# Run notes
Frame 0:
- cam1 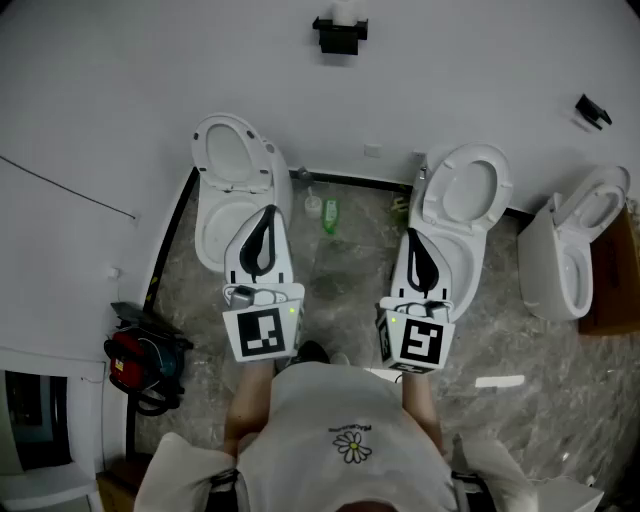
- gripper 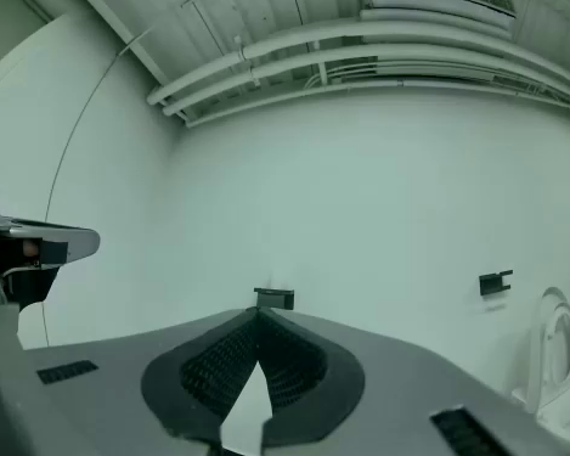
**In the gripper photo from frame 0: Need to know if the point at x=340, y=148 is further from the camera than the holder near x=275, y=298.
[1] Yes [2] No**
[1] Yes

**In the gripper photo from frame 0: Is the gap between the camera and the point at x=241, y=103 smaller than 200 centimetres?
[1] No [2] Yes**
[2] Yes

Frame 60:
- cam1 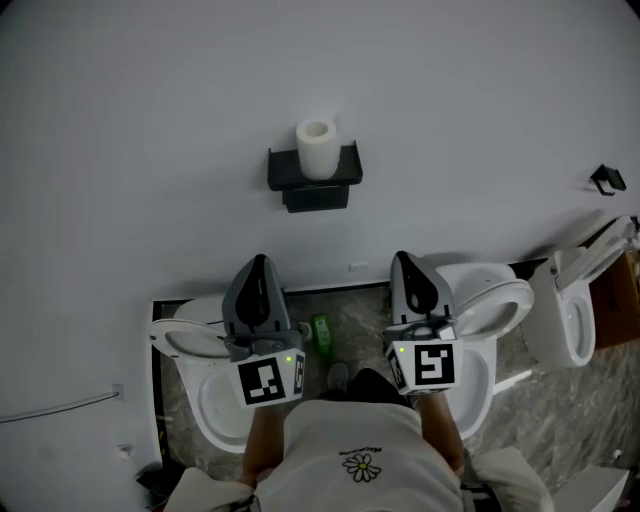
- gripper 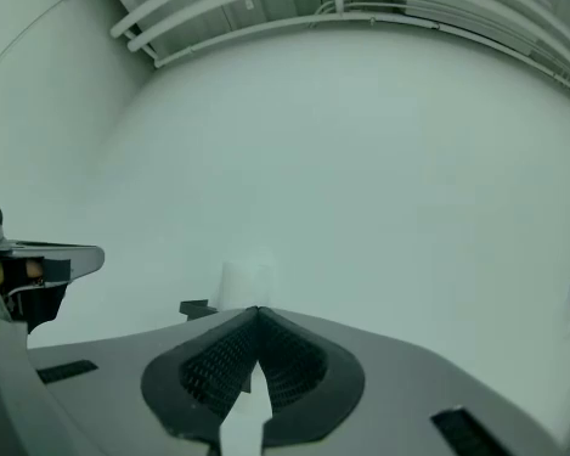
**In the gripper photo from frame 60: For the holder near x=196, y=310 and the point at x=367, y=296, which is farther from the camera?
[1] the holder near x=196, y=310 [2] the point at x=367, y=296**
[2] the point at x=367, y=296

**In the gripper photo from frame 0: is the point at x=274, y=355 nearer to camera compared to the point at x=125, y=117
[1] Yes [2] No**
[1] Yes

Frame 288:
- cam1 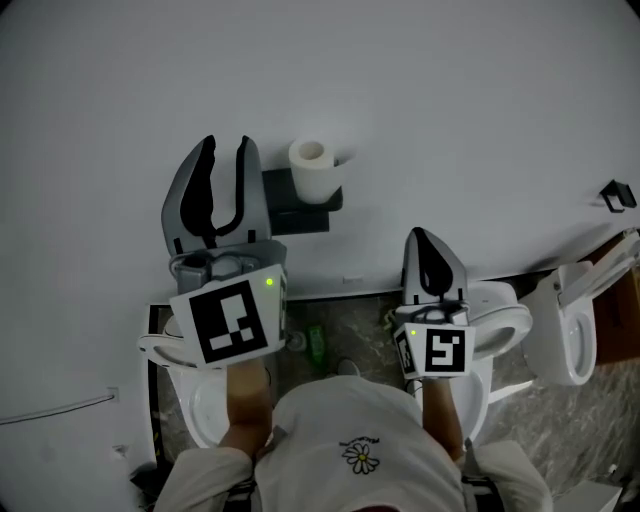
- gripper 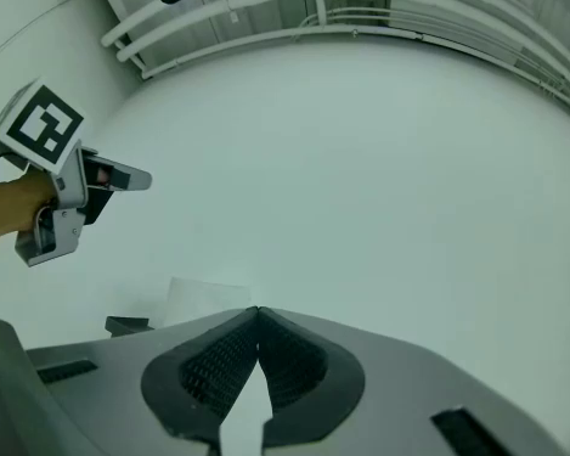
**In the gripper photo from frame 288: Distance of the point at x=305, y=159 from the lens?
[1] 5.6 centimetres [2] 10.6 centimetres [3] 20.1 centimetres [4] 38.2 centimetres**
[4] 38.2 centimetres

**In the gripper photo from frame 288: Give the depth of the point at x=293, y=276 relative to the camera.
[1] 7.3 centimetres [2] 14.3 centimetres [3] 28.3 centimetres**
[3] 28.3 centimetres

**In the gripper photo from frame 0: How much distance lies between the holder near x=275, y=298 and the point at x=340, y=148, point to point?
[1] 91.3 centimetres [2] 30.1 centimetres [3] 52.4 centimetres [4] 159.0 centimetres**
[1] 91.3 centimetres

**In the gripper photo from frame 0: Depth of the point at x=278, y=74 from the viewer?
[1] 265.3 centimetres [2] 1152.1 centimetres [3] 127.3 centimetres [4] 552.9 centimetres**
[3] 127.3 centimetres

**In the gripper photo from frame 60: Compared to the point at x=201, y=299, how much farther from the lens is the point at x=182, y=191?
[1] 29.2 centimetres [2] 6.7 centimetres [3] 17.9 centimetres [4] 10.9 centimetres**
[4] 10.9 centimetres

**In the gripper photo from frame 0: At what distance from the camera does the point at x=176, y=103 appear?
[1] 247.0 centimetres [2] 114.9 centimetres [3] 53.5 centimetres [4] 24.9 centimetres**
[2] 114.9 centimetres

